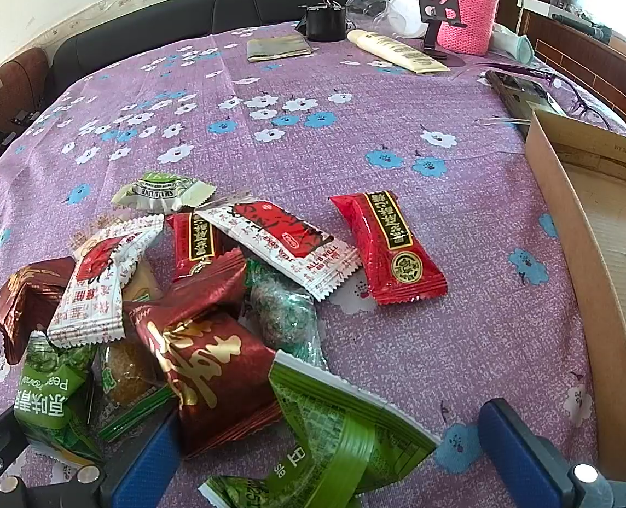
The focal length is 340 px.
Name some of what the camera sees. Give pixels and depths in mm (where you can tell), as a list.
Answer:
- black cup (323,23): 405 mm
- dark red packet (213,371): 92 mm
- shallow cardboard tray (552,196): 160 mm
- phone (520,92): 273 mm
- pink knitted bottle (470,15)
- purple flowered tablecloth (284,114): 250 mm

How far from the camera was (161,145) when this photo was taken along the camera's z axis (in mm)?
237

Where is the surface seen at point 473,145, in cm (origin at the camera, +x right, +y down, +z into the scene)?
(11.4, -8.3, 21.7)

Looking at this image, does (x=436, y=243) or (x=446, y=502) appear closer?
(x=446, y=502)

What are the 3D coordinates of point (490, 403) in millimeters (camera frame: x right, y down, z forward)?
(58, 48, 91)

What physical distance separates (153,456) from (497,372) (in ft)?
0.404

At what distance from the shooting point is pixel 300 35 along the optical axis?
0.430 m

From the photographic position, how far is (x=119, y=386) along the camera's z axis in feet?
0.319

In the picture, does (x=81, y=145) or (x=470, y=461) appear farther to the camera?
(x=81, y=145)

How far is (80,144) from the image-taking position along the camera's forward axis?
0.271 meters

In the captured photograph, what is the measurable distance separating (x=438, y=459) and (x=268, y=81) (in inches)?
13.16

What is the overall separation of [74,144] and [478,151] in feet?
1.225

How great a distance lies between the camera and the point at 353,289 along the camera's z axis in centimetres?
13.9

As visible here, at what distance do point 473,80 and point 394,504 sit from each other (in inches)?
15.02

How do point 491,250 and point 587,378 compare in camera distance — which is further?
point 491,250

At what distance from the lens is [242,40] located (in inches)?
17.97

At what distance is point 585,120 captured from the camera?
0.247 metres

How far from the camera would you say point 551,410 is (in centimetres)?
9.5
